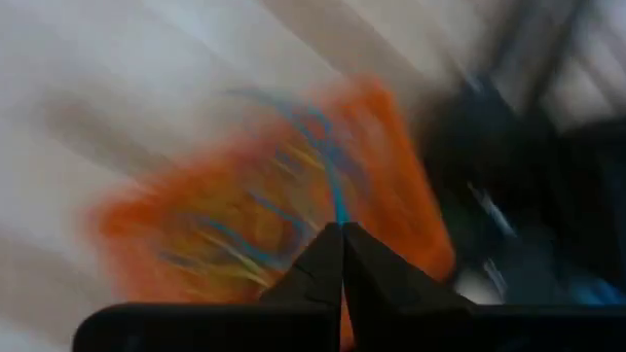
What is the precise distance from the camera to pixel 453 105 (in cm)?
24.1

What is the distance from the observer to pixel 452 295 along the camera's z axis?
0.207 feet

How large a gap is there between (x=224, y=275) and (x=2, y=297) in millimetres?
110

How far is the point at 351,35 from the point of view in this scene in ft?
0.76

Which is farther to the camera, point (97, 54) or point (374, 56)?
point (374, 56)

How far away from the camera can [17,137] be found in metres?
0.17

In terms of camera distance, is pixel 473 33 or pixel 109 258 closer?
pixel 109 258

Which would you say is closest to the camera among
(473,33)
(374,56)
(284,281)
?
(284,281)

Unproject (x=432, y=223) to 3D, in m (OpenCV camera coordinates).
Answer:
(0.079, 0.032, 0.222)

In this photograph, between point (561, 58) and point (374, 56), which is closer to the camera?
point (374, 56)

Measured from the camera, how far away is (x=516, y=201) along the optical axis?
0.641 feet

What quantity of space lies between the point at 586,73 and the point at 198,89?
336 mm

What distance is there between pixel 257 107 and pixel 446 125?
13.4 cm

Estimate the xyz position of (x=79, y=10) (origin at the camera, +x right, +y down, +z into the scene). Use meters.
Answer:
(-0.124, -0.087, 0.176)

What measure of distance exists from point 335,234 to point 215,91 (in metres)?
0.14

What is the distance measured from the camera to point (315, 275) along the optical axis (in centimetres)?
7.0

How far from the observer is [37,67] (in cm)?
17.0

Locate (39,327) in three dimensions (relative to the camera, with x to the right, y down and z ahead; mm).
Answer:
(-144, 80, 173)

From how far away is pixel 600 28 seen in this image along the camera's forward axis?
0.31m

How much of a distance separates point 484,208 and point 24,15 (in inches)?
11.02

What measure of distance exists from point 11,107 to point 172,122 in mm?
75

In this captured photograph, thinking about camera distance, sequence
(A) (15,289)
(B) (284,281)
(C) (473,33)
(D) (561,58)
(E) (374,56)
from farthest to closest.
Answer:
1. (D) (561,58)
2. (C) (473,33)
3. (E) (374,56)
4. (A) (15,289)
5. (B) (284,281)

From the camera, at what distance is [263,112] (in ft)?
0.69
